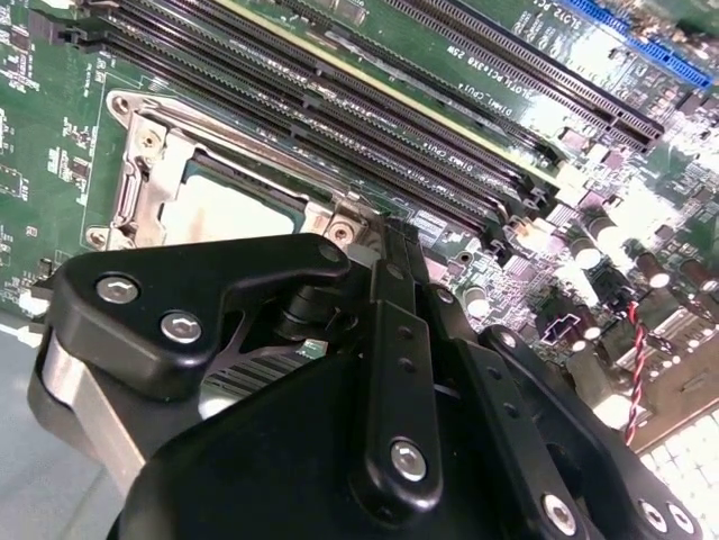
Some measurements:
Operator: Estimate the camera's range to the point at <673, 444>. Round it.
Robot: 15 cm
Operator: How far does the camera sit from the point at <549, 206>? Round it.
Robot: 13 cm
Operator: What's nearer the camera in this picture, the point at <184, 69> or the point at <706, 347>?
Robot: The point at <184, 69>
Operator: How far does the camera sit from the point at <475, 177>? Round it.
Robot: 14 cm
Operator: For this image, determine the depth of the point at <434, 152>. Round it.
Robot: 14 cm
